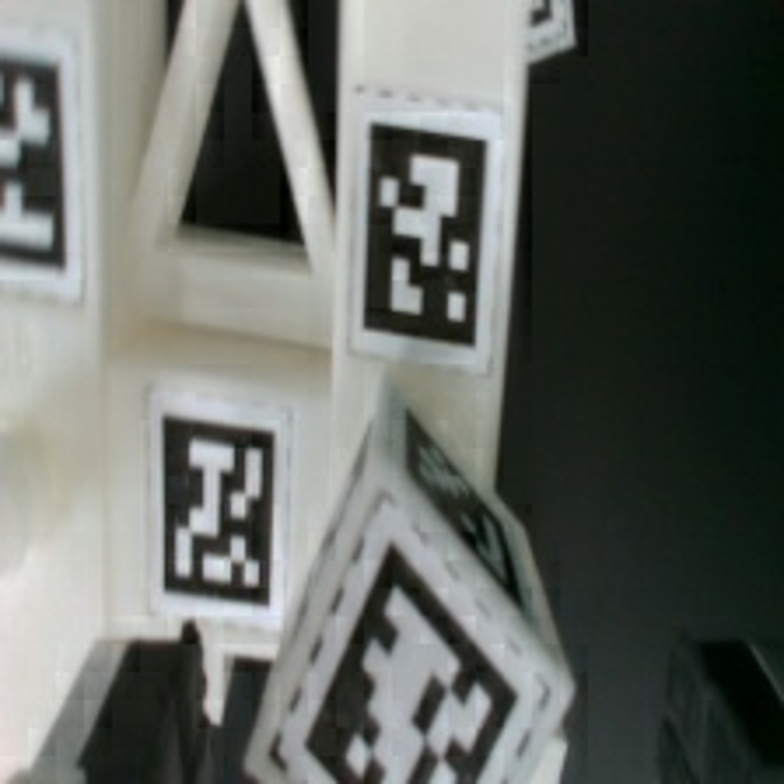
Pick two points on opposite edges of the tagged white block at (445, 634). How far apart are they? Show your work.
Physical size ≈ 3.3 cm
Opposite edges: (311, 580), (571, 686)
Size in pixels = √((571 - 311)² + (686 - 580)²) = 281 px
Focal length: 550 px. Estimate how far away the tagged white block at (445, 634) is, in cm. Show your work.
Depth = focal length · physical size / size in pixels = 550 · 3.3 / 281 = 6.5 cm
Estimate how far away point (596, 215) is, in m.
0.192
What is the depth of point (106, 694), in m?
0.070
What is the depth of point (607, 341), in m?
0.199
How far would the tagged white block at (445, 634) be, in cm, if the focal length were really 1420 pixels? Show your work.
Depth = focal length · physical size / size in pixels = 1420 · 3.3 / 281 = 16.7 cm
